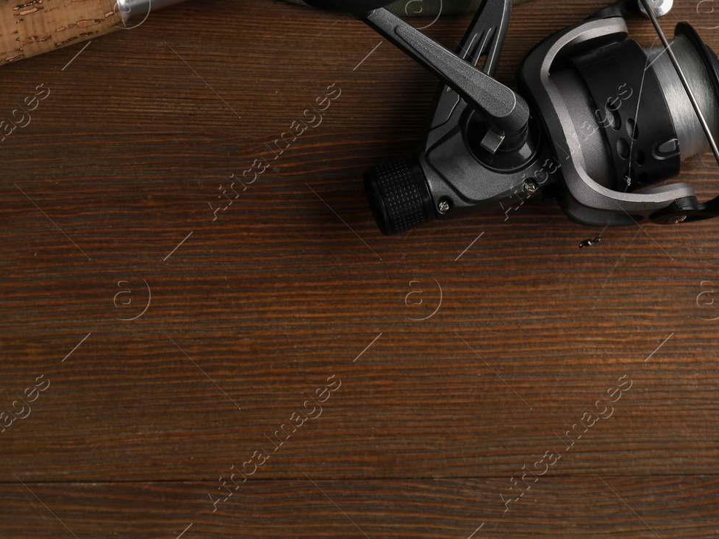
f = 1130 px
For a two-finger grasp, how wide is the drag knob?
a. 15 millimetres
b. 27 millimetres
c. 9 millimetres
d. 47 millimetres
b
